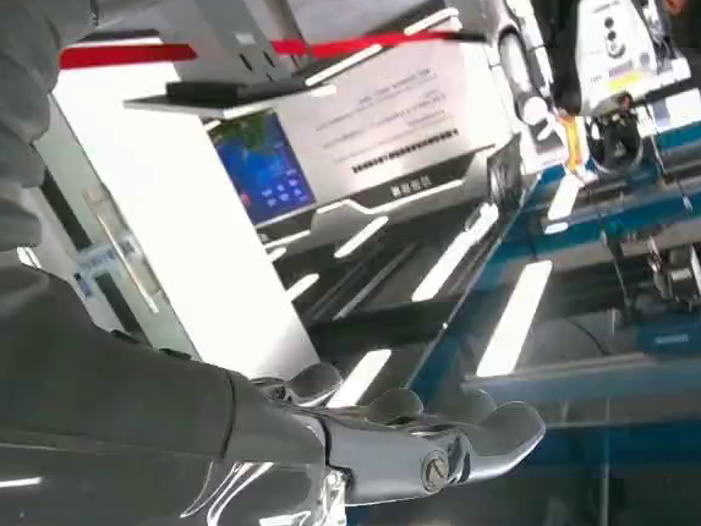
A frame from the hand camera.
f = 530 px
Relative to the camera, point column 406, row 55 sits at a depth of 7503 mm.
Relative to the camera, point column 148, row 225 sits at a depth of 3404 mm.
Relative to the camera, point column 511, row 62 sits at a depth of 1815 mm.
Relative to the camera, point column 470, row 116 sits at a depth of 7620 mm.
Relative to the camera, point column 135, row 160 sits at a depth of 3440 mm.
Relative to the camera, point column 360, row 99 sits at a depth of 7784 mm.
